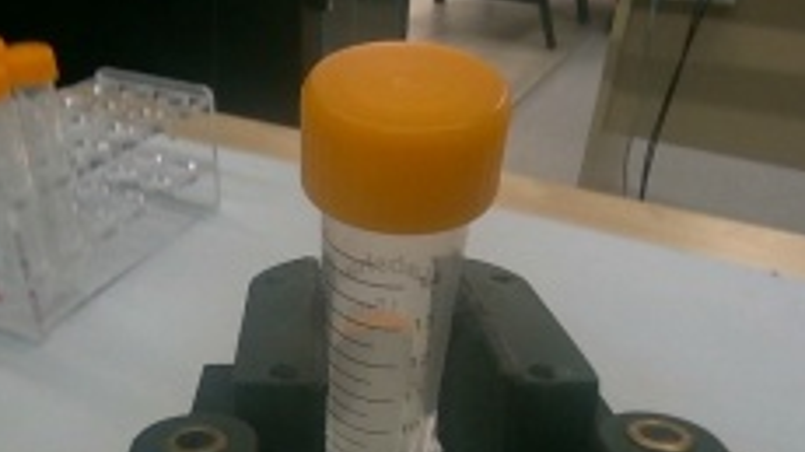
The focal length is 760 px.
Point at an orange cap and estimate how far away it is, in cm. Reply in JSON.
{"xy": [404, 96], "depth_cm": 6.6}
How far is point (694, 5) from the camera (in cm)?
133.8
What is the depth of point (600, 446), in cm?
7.2
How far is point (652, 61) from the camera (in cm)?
141.9
